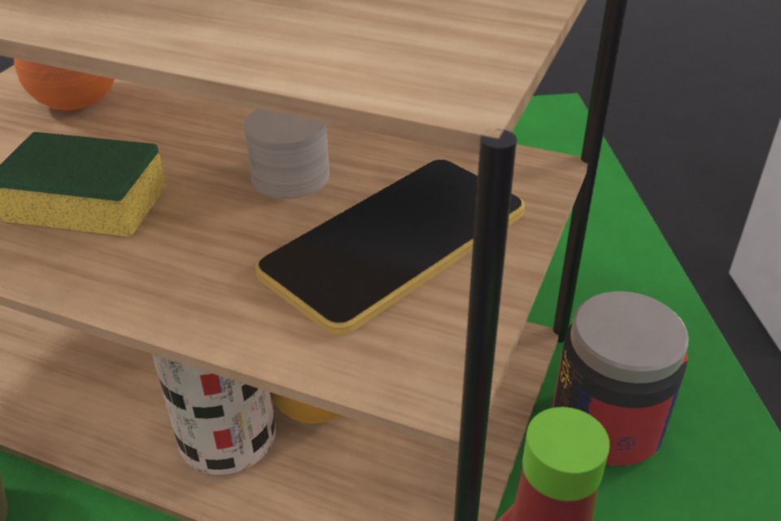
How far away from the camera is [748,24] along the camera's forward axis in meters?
2.866

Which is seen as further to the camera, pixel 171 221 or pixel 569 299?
pixel 569 299

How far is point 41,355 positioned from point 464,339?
1.254 ft

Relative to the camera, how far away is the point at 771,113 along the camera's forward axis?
2.399 meters

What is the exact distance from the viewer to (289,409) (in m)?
0.564

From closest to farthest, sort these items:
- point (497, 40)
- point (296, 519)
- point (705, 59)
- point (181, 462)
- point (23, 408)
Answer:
point (497, 40) < point (296, 519) < point (181, 462) < point (23, 408) < point (705, 59)

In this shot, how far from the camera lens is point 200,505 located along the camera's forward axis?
54.1cm

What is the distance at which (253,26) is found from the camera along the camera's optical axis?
1.118 ft

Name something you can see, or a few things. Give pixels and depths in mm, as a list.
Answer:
- cylinder (286,154): 504 mm
- phone (378,247): 474 mm

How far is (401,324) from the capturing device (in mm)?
437

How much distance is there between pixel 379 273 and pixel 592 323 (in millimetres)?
163

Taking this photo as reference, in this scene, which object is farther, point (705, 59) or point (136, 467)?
point (705, 59)

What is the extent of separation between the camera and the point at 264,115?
526mm

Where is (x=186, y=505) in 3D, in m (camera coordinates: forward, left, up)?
(0.541, 0.134, -0.161)

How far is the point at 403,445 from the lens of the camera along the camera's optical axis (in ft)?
1.891

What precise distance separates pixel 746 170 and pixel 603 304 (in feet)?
5.993

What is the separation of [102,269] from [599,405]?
12.54 inches

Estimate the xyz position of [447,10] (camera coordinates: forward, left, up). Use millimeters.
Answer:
(351, -24, 107)
